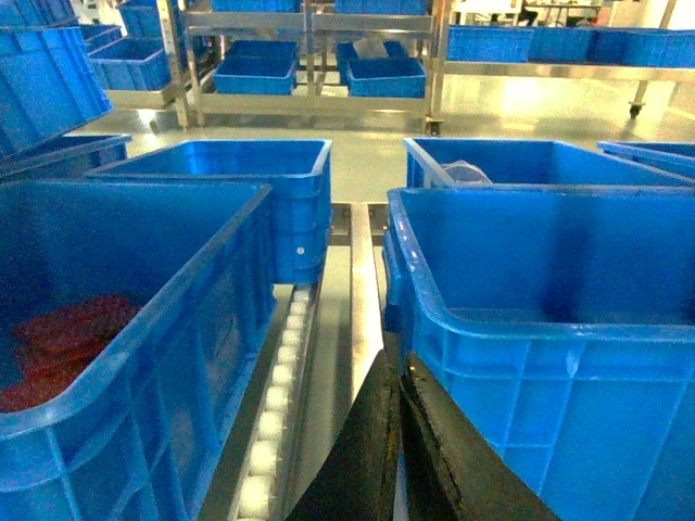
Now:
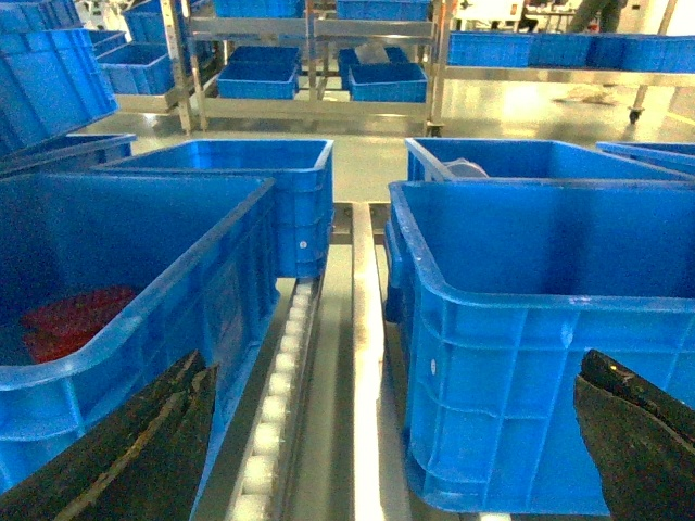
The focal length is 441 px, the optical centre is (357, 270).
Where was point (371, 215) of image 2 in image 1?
[370, 216]
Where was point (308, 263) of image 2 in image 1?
[306, 269]
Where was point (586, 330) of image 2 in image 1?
[592, 359]
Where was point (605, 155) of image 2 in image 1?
[607, 157]
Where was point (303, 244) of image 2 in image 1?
[301, 250]
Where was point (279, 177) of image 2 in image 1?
[276, 183]
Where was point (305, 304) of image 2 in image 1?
[303, 311]
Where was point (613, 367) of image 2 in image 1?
on the gripper
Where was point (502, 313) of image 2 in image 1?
[505, 343]
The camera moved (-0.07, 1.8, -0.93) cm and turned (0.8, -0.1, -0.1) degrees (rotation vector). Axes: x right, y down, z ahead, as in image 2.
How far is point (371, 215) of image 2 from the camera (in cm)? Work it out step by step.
Same point in image 1: (370, 216)
Lens distortion: small
With the camera's turn undone = (370, 216) rotated by (-0.8, 0.1, 0.1) degrees = (371, 222)
Disparity in y = 222 - 215 = 7 px, too small to triangulate
Depth by eye ≈ 89.5 cm
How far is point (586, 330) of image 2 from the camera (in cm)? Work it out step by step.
Same point in image 1: (592, 359)
Lens distortion: small
With the camera's turn undone = (592, 359) rotated by (-0.8, 0.1, 0.1) degrees = (594, 366)
Disparity in y = 366 - 330 = 36 px
Pixels from centre = 366 - 270 = 96 px
Depth = (focal length · move down - pixels from centre · move ahead) / disparity = (441 · 1.8 - 96 · (-0.93)) / 36 = (793.8 - (-89.28)) / 36 = 883.08 / 36 = 24.5 cm
